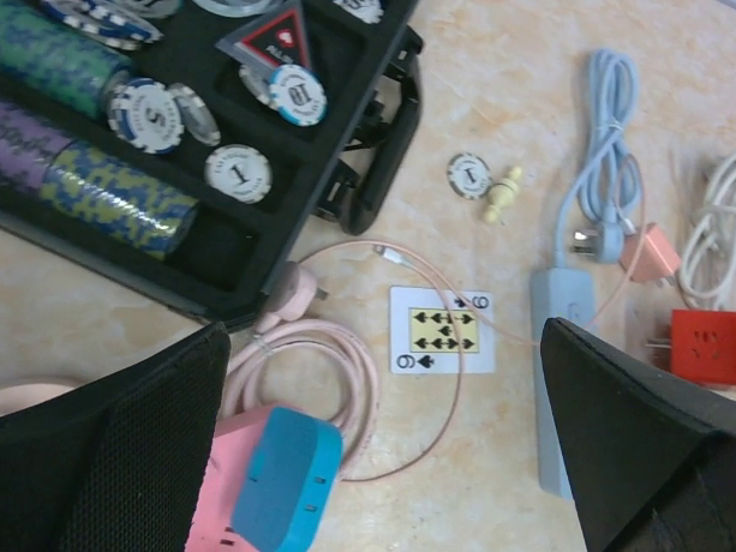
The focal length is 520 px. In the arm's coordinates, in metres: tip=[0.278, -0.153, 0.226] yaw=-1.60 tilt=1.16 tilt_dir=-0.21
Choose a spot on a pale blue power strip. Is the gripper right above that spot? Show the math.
Pale blue power strip: at (295, 456)
Going straight down, the gripper lands at: (265, 369)
Error right in the image ≈ 0.002 m
Error up in the image ≈ -0.046 m
Image right, in the arm's axes = (cos(yaw), sin(yaw)) = (cos(-1.60), sin(-1.60)) = (-0.029, -1.000)
Image up, in the arm's axes = (-sin(yaw), cos(yaw)) = (1.000, -0.029)
Move = error right · image right + error up · image up = 0.002 · (-0.029, -1.000) + (-0.046) · (1.000, -0.029) = (-0.046, -0.001) m
New position = tip + move = (0.278, -0.153) + (-0.046, -0.001) = (0.232, -0.154) m
Length of the move = √((-0.046)² + (-0.001)²) = 0.046 m
Lined up (within 0.02 m)? 0.046 ≥ 0.02, so no
